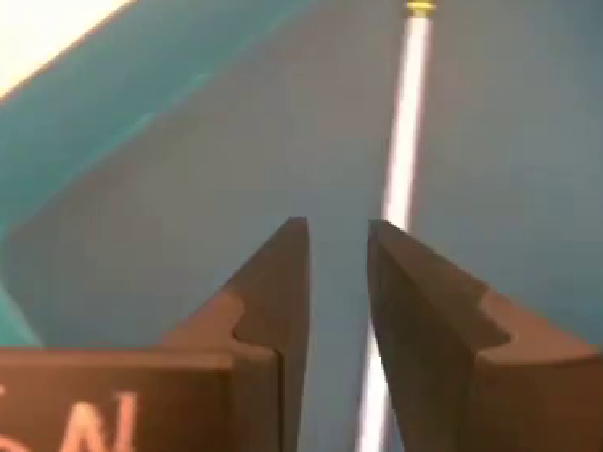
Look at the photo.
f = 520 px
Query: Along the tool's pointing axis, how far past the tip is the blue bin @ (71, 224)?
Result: 6.9 centimetres
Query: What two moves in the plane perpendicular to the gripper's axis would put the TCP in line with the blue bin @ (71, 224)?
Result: 8.8 centimetres left and 2.7 centimetres down
